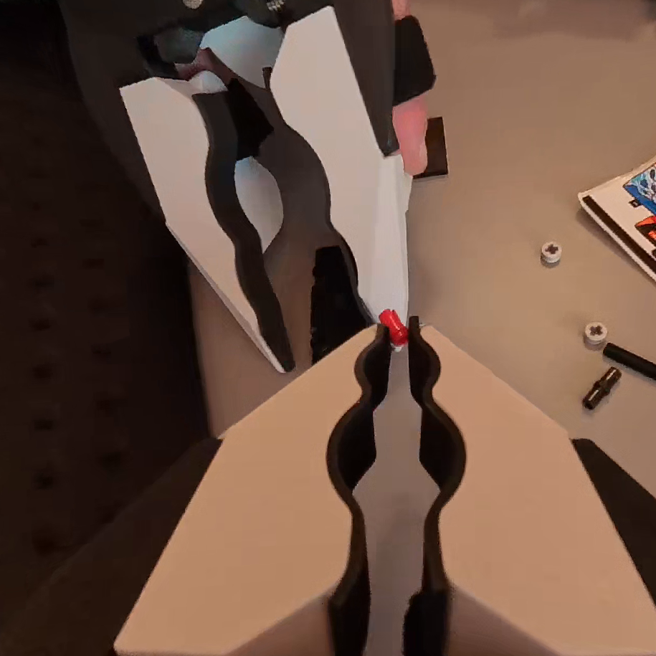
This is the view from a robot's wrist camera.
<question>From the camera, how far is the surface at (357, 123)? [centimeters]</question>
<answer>17.1 cm</answer>
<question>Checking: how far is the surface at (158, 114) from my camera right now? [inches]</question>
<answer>7.6 in</answer>
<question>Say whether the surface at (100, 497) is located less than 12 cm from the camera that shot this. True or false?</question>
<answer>False</answer>
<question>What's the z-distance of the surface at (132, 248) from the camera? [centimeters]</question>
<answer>25.0 cm</answer>
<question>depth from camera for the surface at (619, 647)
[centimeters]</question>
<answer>5.7 cm</answer>
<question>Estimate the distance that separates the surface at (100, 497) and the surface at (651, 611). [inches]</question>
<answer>6.8 in</answer>
